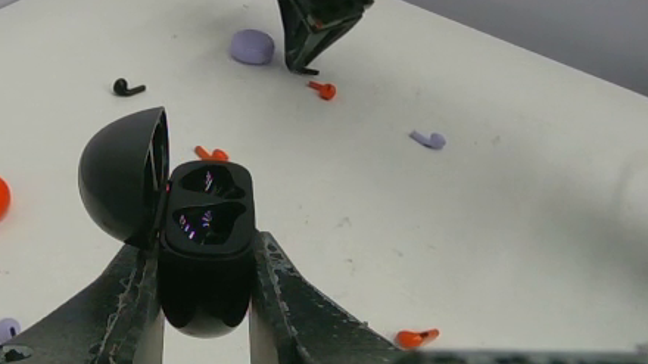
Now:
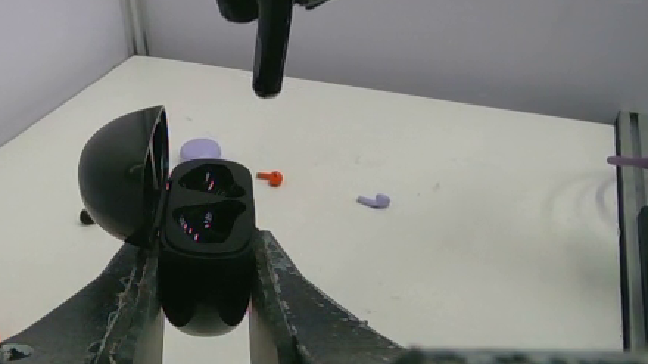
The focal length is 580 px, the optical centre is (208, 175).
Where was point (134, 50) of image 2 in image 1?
out of view
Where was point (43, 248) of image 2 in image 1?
[70, 114]
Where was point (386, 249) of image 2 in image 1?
[432, 194]
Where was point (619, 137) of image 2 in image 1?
out of view
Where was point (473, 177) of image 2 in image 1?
[537, 137]
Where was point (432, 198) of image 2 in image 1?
[490, 150]
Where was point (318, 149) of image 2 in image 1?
[378, 71]
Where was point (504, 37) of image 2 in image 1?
out of view
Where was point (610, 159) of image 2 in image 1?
out of view
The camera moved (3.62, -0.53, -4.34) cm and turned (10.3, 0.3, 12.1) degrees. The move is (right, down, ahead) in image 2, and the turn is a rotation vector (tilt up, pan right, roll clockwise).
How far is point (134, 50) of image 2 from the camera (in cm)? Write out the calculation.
Same point in image 1: out of view, so can't triangulate
Depth ≈ 101.9 cm
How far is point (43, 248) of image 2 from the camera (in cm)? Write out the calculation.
Same point in image 1: (70, 114)
Lens distortion: small
Without the rotation = (70, 114) rotated by (-10.3, -0.3, -12.1) degrees = (68, 249)
Parallax in x = 68 − 43 = 25 px
Pixels from centre = 68 − 208 = -140 px
Depth = (focal length × move right − pixels from centre × move ahead) / parallax = (580 × 3.62 − (-140) × (-4.34)) / 25 = (2099.6 − 607.6) / 25 = 1492 / 25 = 59.7 cm
